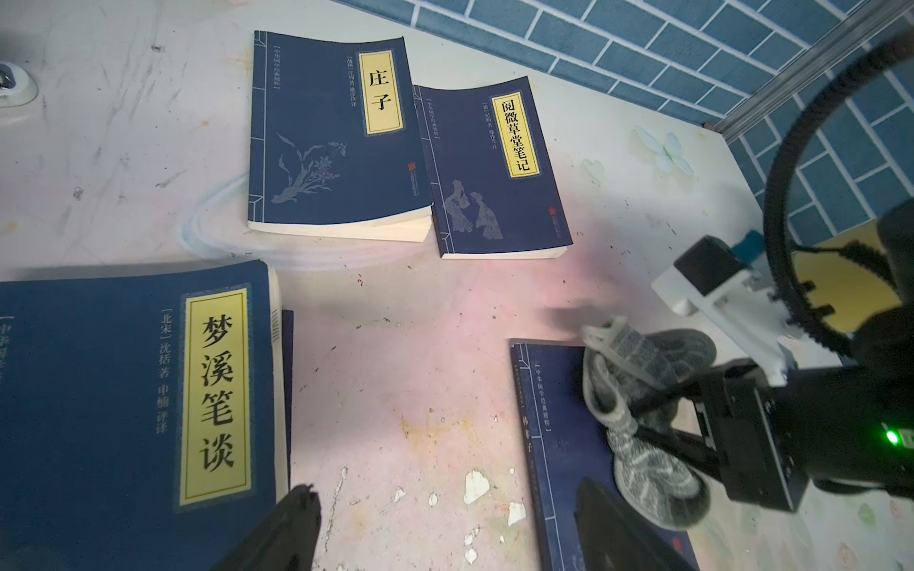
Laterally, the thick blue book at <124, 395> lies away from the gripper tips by 15 cm to the left.
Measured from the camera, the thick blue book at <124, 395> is 14 cm away.
